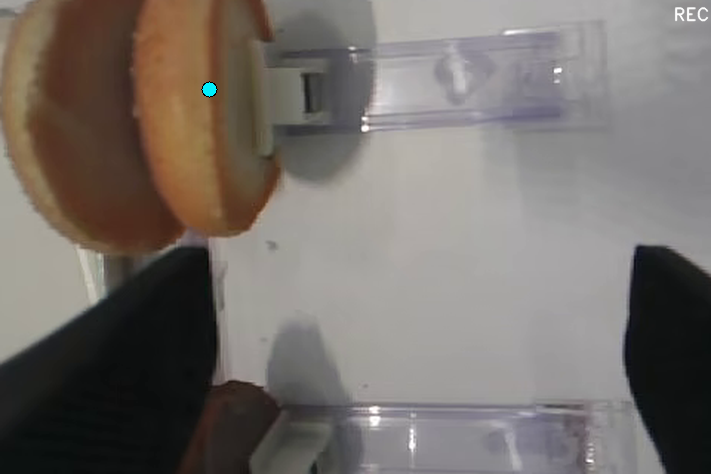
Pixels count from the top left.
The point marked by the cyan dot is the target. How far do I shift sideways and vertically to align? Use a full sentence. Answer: Getting the TCP in line with the point marked by the cyan dot takes 56mm to the left and 10mm up.
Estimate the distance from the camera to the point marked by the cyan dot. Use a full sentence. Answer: As far as I can tell, the point marked by the cyan dot is 195mm from the camera.
